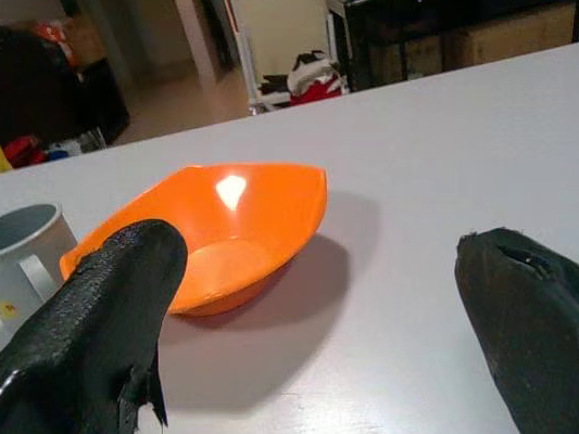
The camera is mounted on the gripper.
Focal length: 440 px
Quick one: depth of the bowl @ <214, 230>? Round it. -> roughly 15 inches
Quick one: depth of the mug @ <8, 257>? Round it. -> roughly 12 inches
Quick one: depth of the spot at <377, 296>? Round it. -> roughly 12 inches
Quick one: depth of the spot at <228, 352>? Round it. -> roughly 11 inches
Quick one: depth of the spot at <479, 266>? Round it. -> roughly 4 inches
